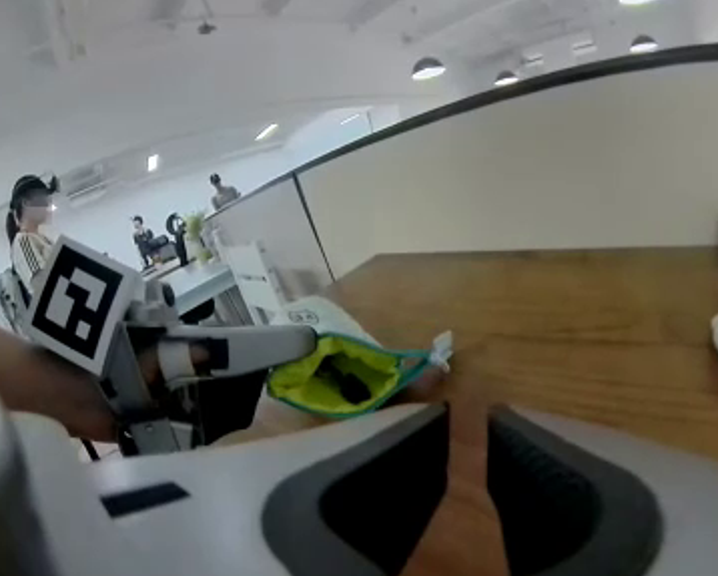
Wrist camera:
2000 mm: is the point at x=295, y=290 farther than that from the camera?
No.
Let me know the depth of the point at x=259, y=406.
~372 mm.
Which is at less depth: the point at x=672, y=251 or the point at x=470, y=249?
The point at x=672, y=251.
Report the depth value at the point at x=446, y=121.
~464 mm.
